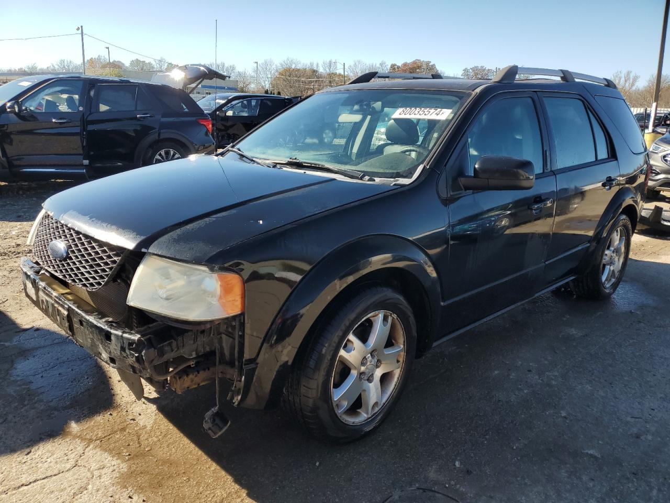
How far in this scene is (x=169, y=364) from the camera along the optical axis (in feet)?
6.87

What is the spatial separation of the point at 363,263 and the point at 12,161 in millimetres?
7014

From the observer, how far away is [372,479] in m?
2.40

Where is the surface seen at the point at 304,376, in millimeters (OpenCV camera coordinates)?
(-132, 552, 2293)

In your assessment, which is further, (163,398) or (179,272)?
(163,398)

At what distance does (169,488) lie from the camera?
7.61ft

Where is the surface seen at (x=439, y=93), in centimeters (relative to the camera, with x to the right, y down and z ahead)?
(64, -97, 319)

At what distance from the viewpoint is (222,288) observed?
2.01 metres

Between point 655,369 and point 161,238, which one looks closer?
point 161,238

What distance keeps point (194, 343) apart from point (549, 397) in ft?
7.16

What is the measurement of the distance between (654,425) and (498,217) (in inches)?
56.4

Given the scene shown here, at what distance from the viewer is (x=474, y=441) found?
8.81 feet

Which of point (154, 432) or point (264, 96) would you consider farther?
point (264, 96)

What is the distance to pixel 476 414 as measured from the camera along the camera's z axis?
115 inches

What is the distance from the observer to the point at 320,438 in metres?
2.49

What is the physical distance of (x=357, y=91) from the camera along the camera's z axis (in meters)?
3.61

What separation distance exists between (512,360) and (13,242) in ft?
17.2

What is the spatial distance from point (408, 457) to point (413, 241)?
3.47 feet

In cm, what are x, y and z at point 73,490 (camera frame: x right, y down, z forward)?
(-115, 105, 229)

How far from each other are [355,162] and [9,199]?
22.8 ft

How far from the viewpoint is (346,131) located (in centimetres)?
334

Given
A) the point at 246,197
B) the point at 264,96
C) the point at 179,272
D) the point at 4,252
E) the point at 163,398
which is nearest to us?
the point at 179,272

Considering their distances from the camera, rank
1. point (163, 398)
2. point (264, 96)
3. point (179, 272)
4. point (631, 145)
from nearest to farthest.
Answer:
point (179, 272), point (163, 398), point (631, 145), point (264, 96)
